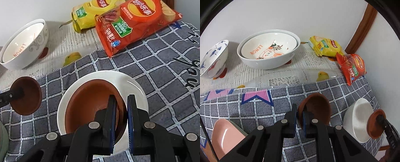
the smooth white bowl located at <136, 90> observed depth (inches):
6.8
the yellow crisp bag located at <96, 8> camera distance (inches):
14.0
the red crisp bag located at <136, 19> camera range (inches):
10.3
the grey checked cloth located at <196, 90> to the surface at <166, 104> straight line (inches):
2.2
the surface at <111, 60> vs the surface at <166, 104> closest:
surface at <166, 104>
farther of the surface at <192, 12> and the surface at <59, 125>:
surface at <192, 12>
